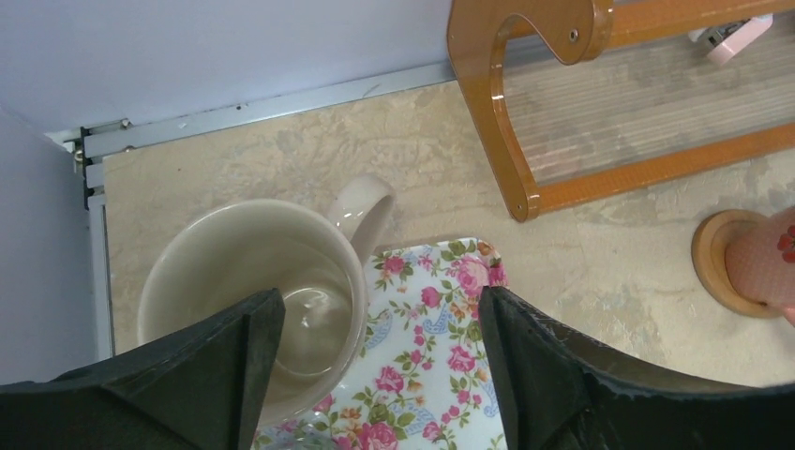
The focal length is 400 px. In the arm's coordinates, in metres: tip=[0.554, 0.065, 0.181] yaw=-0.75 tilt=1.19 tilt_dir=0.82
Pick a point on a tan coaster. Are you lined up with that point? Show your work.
Tan coaster: pixel (724, 225)
Where the gripper would land if lowered vertically: (387, 338)
Error right in the image ~ 0.276 m
Error up in the image ~ 0.091 m
Image right, in the arm's axes = (cos(yaw), sin(yaw)) = (cos(-0.75), sin(-0.75)) = (0.732, -0.682)
Image up, in the arm's axes = (-sin(yaw), cos(yaw)) = (0.682, 0.732)
Move = error right * image right + error up * image up = 0.276 * (0.732, -0.682) + 0.091 * (0.682, 0.732) = (0.264, -0.122) m
Goal = tip + move = (0.554, 0.065) + (0.264, -0.122) = (0.818, -0.057) m
Distance to move = sqrt(0.264**2 + (-0.122)**2) = 0.291 m
Lined up (within 0.02 m)? 0.291 >= 0.02, so no
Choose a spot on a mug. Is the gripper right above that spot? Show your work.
Mug: pixel (263, 244)
Where the gripper would land if lowered vertically: (387, 338)
Error right in the image ~ -0.061 m
Error up in the image ~ 0.035 m
Image right, in the arm's axes = (cos(yaw), sin(yaw)) = (cos(-0.75), sin(-0.75)) = (0.732, -0.682)
Image up, in the arm's axes = (-sin(yaw), cos(yaw)) = (0.682, 0.732)
Move = error right * image right + error up * image up = -0.061 * (0.732, -0.682) + 0.035 * (0.682, 0.732) = (-0.021, 0.067) m
Goal = tip + move = (0.554, 0.065) + (-0.021, 0.067) = (0.533, 0.132) m
Distance to move = sqrt((-0.021)**2 + 0.067**2) = 0.070 m
Lined up (within 0.02 m)? 0.070 >= 0.02, so no
